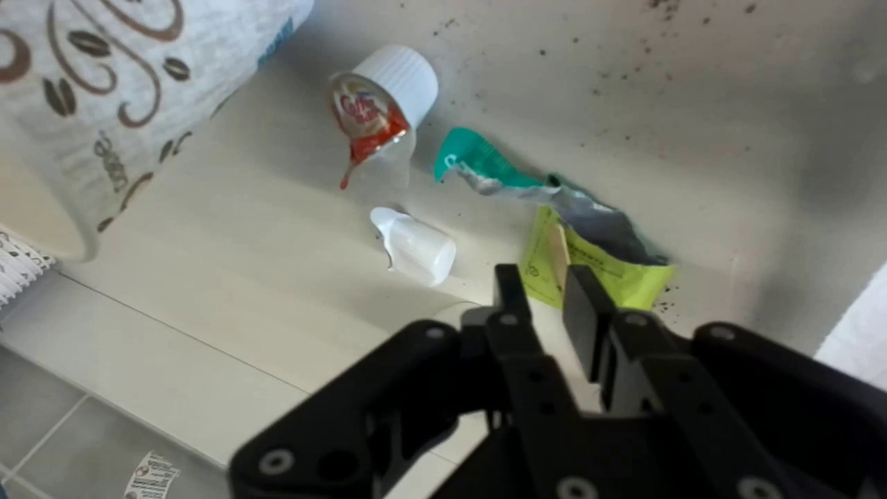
1. I'd like the real length of the smaller white container at x=420, y=248, please. Reply in plain English.
Roughly 0.038 m.
